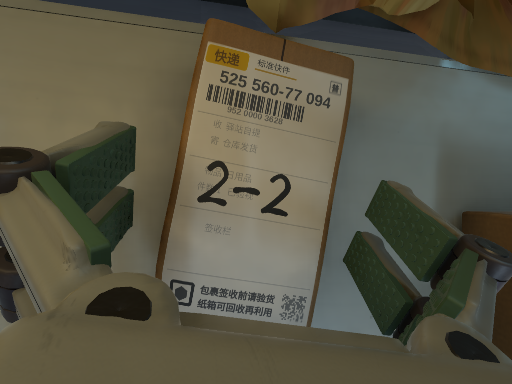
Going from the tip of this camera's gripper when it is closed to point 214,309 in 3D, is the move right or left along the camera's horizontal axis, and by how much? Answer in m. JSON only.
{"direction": "left", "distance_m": 0.018}

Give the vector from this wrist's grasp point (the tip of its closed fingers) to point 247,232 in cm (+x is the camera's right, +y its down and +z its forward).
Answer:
(-0.3, 1.4, -0.4)

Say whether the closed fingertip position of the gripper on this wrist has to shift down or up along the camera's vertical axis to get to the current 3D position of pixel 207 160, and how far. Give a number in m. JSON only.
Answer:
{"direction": "up", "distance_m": 0.020}

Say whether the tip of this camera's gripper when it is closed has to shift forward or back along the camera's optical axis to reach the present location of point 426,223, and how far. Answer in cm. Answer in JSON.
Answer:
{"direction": "back", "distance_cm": 3.3}

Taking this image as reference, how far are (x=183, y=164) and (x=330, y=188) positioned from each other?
7.2cm

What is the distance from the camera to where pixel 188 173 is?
0.122 metres

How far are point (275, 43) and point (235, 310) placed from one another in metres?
0.130

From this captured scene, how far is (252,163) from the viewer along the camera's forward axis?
126 millimetres

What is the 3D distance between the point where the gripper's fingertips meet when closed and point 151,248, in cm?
8.7

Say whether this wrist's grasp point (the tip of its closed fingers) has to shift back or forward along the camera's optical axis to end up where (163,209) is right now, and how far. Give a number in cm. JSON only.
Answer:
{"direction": "forward", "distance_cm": 4.6}

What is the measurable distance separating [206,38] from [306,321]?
14.3 cm

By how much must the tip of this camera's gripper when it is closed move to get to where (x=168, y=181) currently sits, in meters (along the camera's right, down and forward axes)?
(-0.057, -0.012, 0.046)

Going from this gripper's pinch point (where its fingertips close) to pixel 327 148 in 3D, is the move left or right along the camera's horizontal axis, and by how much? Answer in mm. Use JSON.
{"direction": "right", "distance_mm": 36}

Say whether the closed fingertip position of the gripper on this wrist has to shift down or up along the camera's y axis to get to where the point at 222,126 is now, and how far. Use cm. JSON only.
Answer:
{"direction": "up", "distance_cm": 3.6}

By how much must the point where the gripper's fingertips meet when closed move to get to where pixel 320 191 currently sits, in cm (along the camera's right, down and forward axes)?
(3.3, -0.5, 0.1)

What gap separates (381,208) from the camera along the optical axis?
122 mm

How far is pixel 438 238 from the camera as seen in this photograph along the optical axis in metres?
0.090

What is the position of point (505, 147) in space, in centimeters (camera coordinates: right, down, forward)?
(20.0, -3.6, 21.2)

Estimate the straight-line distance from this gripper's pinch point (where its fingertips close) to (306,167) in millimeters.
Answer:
31

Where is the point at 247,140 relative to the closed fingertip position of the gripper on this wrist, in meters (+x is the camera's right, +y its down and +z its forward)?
(-0.003, -0.030, -0.003)
